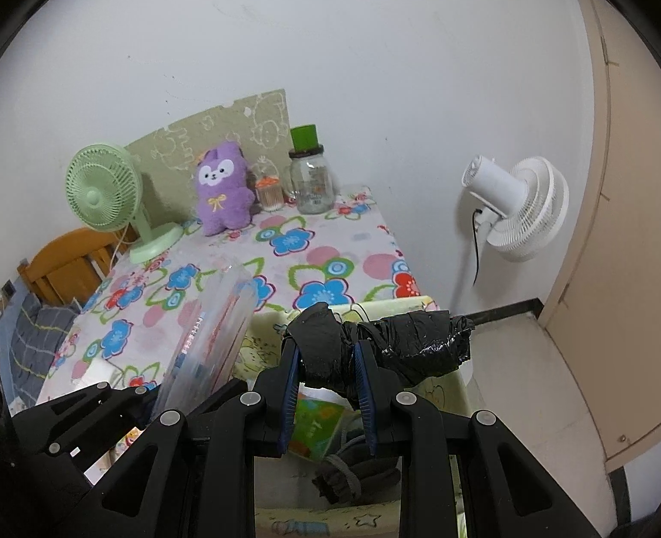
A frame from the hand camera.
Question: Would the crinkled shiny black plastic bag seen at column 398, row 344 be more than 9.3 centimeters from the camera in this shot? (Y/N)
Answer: Y

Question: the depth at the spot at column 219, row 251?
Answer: roughly 49.3 centimeters

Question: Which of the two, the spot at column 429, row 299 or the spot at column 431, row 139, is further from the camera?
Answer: the spot at column 431, row 139

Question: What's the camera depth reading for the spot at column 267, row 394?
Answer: roughly 8.0 centimeters

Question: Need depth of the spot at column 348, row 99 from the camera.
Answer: roughly 53.2 centimeters

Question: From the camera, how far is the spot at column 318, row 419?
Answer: roughly 18.4 centimeters

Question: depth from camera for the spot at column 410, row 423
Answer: roughly 6.6 centimeters

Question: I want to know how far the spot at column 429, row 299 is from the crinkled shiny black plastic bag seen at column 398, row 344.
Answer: roughly 7.8 centimeters

